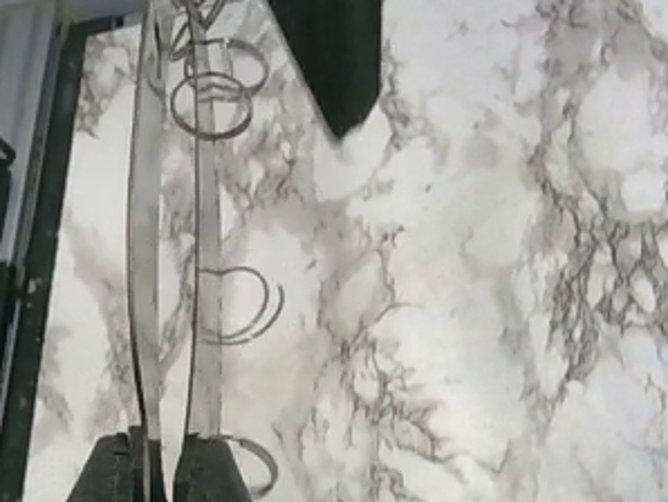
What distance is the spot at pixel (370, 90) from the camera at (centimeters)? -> around 19 centimeters
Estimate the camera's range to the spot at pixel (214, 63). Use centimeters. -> around 65 centimeters
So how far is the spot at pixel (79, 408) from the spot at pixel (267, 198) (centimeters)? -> around 18 centimeters
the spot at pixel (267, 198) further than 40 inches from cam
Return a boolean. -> false
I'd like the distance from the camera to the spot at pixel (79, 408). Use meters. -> around 0.48 meters
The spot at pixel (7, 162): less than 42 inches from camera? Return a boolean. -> true
